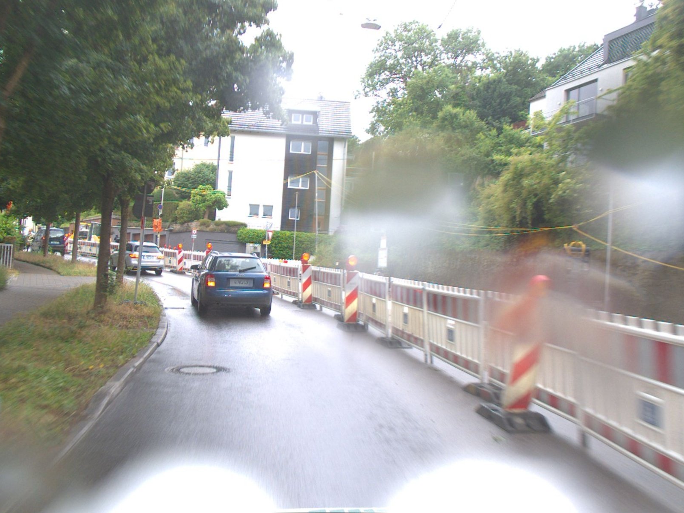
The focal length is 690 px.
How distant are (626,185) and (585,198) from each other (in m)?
2.18

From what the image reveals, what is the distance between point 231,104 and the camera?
13586 mm

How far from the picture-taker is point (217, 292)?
15.2 meters

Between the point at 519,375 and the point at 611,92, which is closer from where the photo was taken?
the point at 519,375

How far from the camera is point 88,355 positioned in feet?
26.3

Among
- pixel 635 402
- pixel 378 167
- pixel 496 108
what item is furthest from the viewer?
pixel 496 108

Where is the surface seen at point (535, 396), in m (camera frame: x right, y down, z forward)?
(1.78, 1.23, 6.42)

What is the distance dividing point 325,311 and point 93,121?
9806mm

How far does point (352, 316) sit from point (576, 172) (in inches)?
428

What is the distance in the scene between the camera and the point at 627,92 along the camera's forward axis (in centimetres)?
1887

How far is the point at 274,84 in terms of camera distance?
549 inches

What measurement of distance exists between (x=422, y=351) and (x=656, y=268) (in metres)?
9.72

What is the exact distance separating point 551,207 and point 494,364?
51.2ft

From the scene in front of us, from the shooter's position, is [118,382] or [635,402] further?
[118,382]

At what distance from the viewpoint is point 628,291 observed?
18.5 m

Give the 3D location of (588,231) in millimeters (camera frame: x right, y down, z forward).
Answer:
(7331, -708, 20723)

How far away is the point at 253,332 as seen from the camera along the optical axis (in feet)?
41.2

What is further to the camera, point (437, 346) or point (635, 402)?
point (437, 346)

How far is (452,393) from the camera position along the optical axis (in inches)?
297

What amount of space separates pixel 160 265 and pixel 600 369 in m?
28.4

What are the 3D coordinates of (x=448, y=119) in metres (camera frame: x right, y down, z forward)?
(9.45, -11.58, 61.27)

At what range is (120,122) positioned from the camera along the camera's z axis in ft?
30.3

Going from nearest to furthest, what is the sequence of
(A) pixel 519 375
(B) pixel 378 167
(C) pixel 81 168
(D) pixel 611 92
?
(A) pixel 519 375, (C) pixel 81 168, (D) pixel 611 92, (B) pixel 378 167
